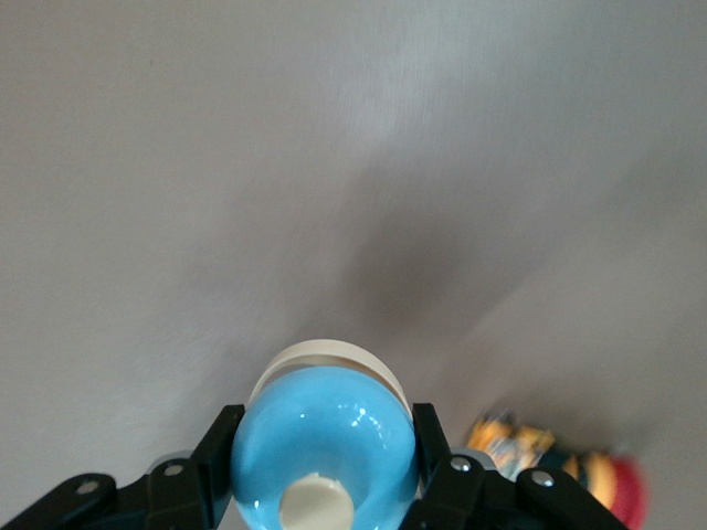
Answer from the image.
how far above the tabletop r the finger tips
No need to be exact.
Approx. 0.06 m
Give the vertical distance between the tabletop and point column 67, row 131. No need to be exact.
Approx. 0.00 m
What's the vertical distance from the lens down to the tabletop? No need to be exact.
Approx. 0.20 m
